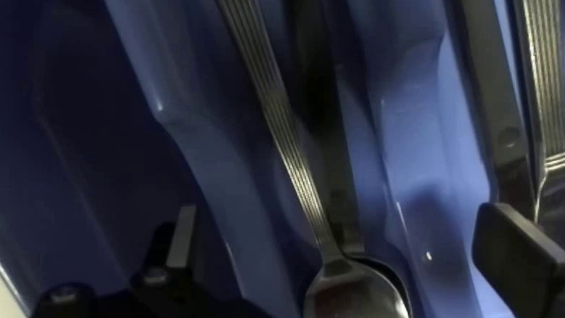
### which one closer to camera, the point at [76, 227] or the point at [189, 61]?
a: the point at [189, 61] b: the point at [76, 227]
a: the point at [189, 61]

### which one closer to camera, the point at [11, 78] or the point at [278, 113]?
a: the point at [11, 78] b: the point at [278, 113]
a: the point at [11, 78]

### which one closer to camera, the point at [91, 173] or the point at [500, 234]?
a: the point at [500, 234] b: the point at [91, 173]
a: the point at [500, 234]

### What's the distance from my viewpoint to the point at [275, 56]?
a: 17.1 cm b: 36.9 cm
a: 17.1 cm

